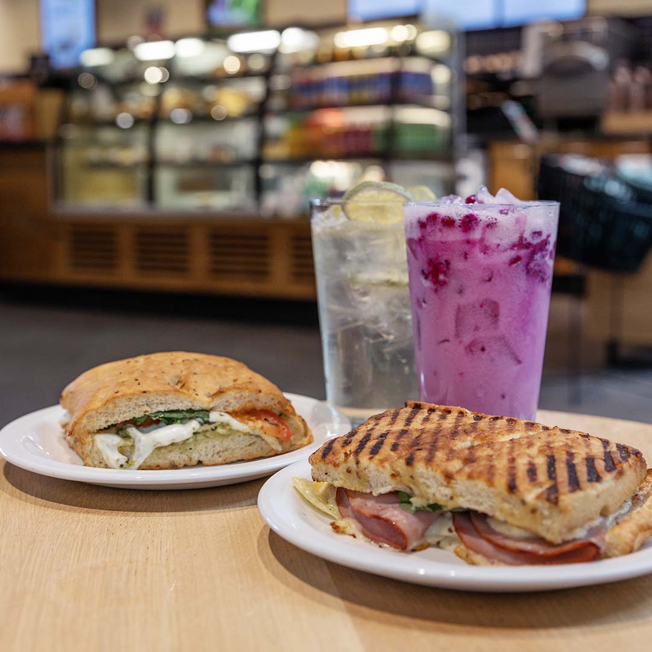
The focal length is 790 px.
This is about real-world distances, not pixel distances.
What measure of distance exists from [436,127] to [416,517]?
6.34m

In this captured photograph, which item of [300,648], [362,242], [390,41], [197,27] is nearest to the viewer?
[300,648]

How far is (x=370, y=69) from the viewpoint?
6910mm

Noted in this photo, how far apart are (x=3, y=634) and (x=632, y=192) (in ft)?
15.6

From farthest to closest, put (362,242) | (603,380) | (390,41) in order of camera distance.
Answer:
1. (390,41)
2. (603,380)
3. (362,242)

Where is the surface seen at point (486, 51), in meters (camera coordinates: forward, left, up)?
(10.67, -2.15, 3.68)

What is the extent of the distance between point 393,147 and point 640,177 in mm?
2215

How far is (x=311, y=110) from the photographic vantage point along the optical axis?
278 inches

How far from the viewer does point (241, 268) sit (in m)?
6.89

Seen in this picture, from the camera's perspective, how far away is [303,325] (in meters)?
6.75

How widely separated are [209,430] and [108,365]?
8.5 inches

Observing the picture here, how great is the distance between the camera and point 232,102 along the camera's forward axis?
7352mm

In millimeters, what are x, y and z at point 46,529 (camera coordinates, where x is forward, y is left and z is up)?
(904, 318, -231)

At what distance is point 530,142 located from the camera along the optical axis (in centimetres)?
537

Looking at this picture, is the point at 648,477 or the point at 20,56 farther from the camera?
the point at 20,56

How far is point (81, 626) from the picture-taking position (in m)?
0.68

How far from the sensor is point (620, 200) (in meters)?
4.60

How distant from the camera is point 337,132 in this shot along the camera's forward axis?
6.91 m

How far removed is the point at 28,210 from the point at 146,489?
298 inches

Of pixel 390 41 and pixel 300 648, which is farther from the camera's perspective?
pixel 390 41

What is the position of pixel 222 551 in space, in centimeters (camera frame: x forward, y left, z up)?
(84, 11, -24)

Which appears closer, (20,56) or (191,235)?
(191,235)

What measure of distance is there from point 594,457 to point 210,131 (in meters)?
7.10
